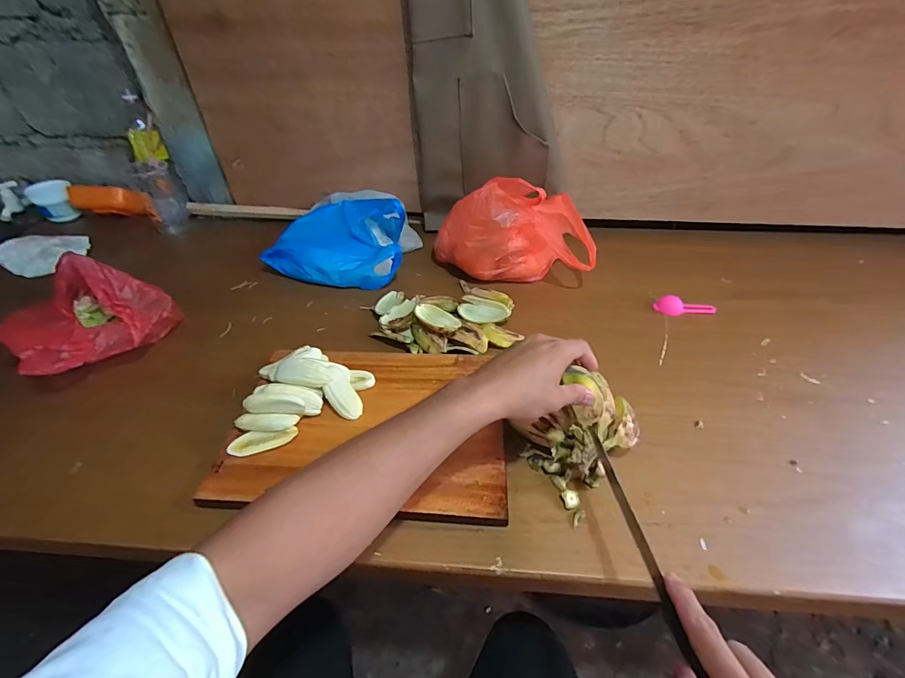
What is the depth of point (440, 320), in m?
0.655
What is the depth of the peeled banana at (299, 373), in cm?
57.0
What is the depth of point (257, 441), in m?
0.512
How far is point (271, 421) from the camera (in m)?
0.518
